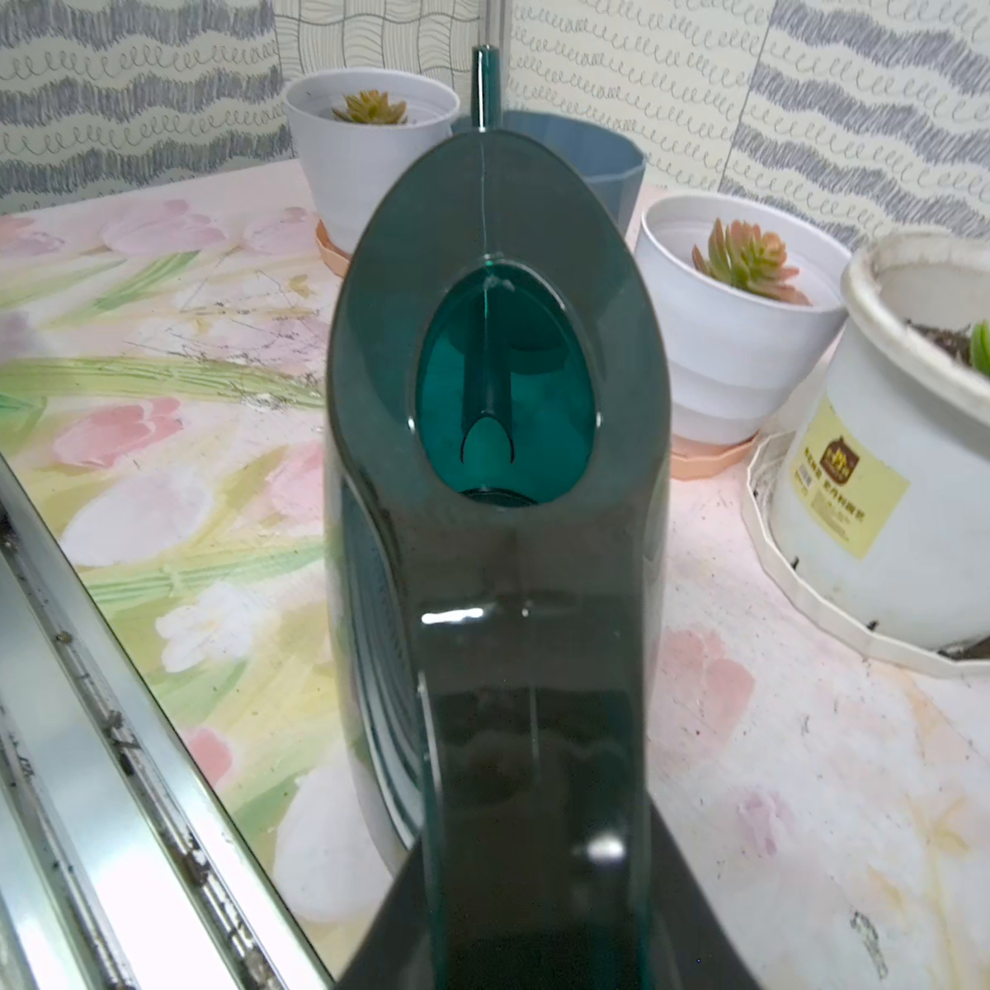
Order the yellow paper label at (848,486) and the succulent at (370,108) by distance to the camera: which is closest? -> The yellow paper label is closest.
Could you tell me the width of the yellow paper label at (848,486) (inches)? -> I'd put it at 2.2 in.
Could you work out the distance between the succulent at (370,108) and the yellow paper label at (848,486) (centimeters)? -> About 41.8 cm.
